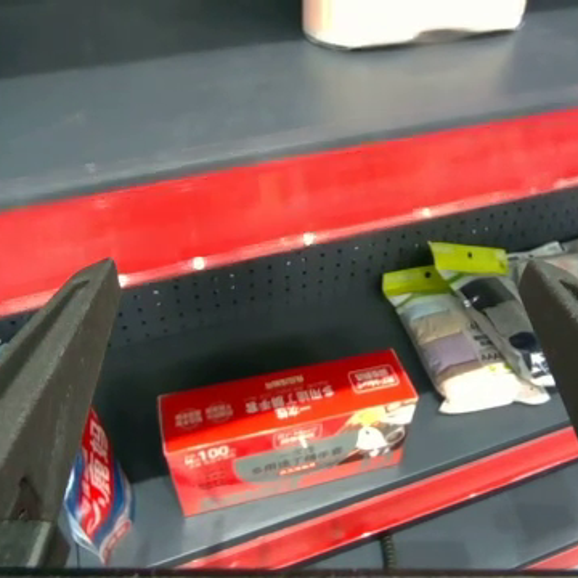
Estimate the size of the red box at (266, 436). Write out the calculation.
Actual span ≈ 23.6 cm
Opposite edges: (165, 458), (415, 406)
Apparent span = sqrt((415 - 165)^2 + (458 - 406)^2) = 255 px
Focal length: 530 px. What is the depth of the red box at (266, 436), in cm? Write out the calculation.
Distance from the camera = focal length * actual span / apparent span = 530 * 23.6 / 255 = 49.1 cm
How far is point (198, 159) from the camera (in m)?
0.226
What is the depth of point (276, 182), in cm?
23.4
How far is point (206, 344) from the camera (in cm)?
70.8
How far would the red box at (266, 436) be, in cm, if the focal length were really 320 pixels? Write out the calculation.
Distance from the camera = focal length * actual span / apparent span = 320 * 23.6 / 255 = 29.6 cm
